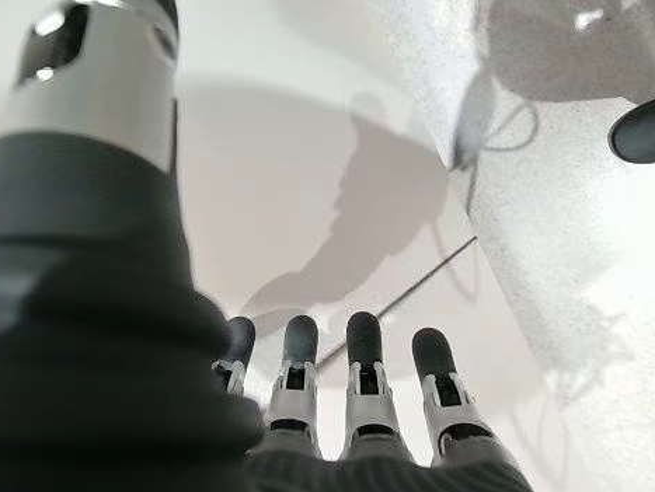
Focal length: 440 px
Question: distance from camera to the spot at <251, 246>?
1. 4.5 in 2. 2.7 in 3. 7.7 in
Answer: 3.

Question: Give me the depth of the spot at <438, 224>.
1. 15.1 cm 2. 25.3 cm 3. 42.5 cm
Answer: 3.

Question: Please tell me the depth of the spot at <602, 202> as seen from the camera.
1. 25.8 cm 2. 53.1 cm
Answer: 2.

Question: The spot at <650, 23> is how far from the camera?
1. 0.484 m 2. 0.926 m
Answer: 1.

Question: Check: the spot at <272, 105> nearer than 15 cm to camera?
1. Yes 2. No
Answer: 2.

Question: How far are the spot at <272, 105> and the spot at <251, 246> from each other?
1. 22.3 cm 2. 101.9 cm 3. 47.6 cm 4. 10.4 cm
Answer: 4.

